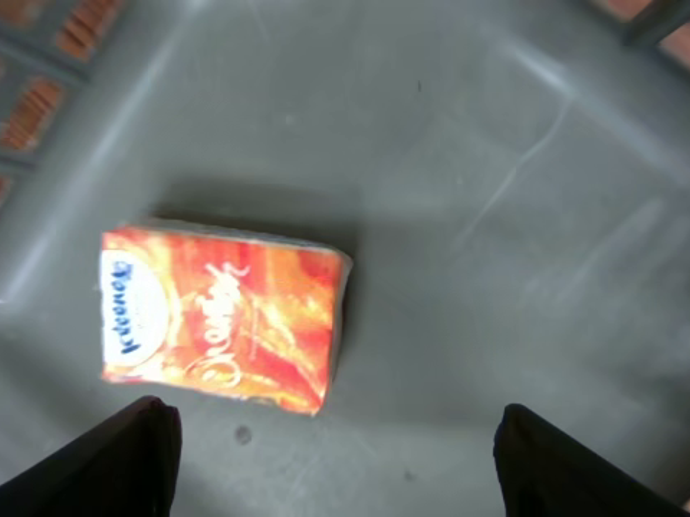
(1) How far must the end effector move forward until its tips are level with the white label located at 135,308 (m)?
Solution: 0.052 metres in the pointing direction.
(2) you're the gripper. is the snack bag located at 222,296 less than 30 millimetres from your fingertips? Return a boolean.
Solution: false
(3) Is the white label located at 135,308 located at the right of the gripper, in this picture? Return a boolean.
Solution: false
